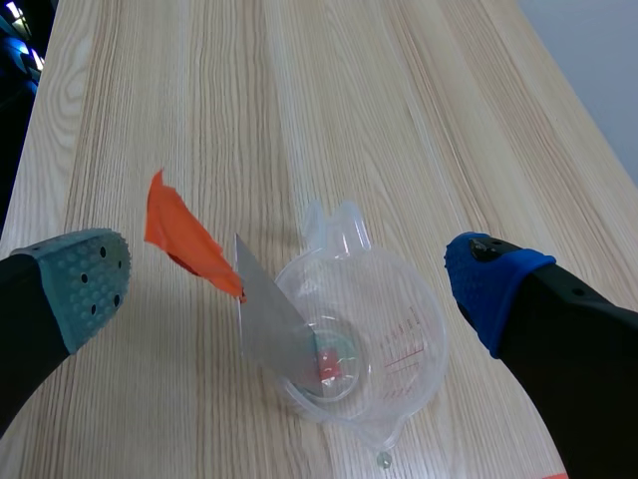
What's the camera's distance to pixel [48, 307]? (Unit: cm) That's 8.2 cm.
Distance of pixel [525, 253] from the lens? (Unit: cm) 8.7 cm or so.
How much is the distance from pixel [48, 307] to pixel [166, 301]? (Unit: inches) It comes to 7.5 in.
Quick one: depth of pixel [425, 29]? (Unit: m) 0.496 m.
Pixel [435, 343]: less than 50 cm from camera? yes
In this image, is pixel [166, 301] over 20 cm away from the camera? yes
